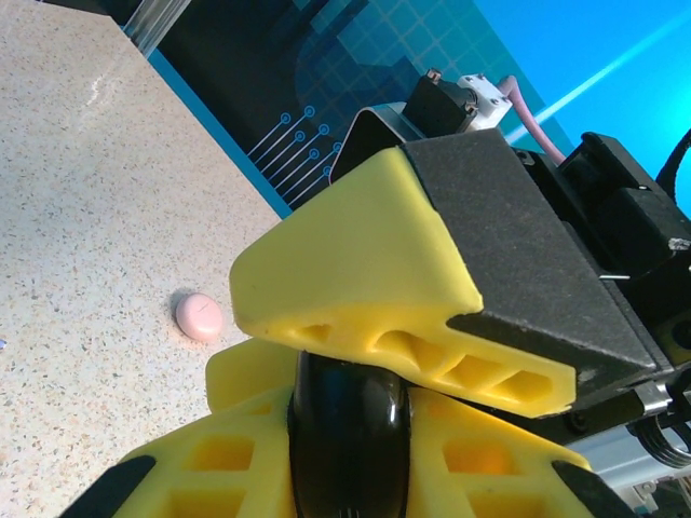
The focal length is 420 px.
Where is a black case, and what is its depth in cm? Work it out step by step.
Location: (348, 417)
Endpoints: (289, 434), (409, 434)
Size in the image = 409 - 289 = 120 px
True size ≈ 2.1 cm
Depth = focal length · true size / size in the image = 420 · 2.1 / 120 = 7.3 cm
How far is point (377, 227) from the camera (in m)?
0.066
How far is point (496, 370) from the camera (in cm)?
7.0
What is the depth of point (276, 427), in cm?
7.4
